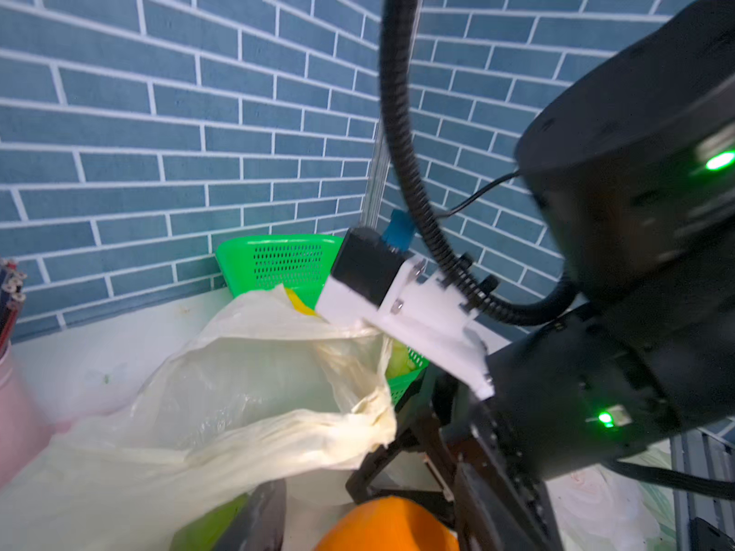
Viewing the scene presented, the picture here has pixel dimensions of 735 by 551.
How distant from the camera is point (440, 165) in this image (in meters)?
0.719

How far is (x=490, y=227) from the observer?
0.671 meters

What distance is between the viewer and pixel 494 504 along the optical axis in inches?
2.64

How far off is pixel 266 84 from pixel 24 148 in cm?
32.2

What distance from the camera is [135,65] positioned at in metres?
0.407

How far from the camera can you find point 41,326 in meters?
0.427

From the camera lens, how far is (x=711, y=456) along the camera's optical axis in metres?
0.467

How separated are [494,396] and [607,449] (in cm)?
4.1

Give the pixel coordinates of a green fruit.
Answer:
[211,525]

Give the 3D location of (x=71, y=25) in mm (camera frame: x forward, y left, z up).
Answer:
(358, 320, 253)

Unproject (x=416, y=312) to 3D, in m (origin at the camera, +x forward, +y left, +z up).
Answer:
(0.149, -0.023, -0.018)

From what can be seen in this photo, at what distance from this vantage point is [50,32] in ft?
1.144

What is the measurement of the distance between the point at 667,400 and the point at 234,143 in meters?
0.592

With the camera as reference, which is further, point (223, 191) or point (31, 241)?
point (223, 191)

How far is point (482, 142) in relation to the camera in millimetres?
651

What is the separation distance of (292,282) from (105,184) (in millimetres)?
297

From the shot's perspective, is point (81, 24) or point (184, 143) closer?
point (81, 24)

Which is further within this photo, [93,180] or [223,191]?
[223,191]
